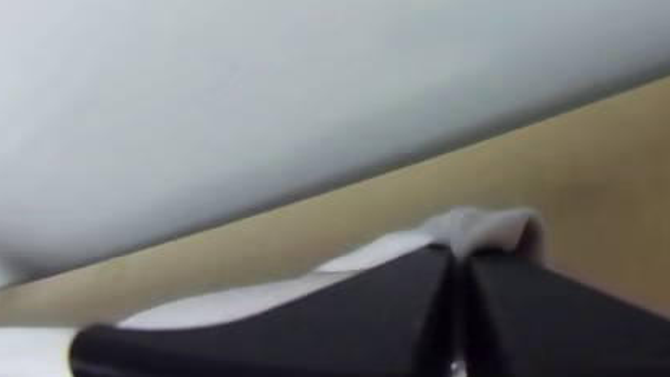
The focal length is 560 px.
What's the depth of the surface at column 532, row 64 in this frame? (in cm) approx. 22.2 centimetres
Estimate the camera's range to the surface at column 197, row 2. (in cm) approx. 21.7 centimetres
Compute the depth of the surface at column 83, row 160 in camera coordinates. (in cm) approx. 31.8 centimetres
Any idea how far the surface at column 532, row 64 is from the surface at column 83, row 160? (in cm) approx. 26.0 centimetres
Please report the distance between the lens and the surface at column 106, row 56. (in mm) approx. 247 millimetres
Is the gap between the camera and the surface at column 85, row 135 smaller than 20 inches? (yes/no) yes
